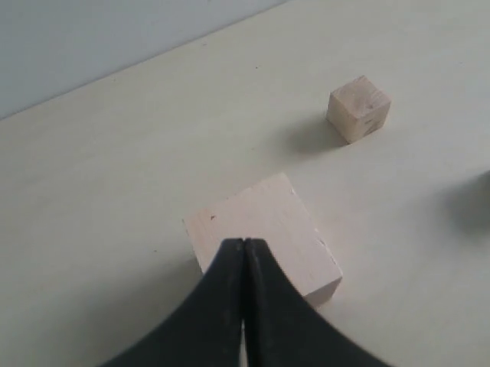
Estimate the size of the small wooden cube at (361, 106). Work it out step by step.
Real span ≈ 5.4 cm
Endpoints: (332, 122), (385, 94)
Span in pixels = √((385 − 332)² + (122 − 94)²) = 60 px
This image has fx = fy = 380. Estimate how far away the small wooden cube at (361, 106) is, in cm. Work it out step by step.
Depth = focal length × real span / span in pixels = 380 × 5.4 / 60 = 34.2 cm
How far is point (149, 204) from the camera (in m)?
0.355
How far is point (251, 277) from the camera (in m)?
0.091
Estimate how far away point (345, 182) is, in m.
0.346
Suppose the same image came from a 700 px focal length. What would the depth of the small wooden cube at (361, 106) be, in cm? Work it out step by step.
Depth = focal length × real span / span in pixels = 700 × 5.4 / 60 = 63.0 cm
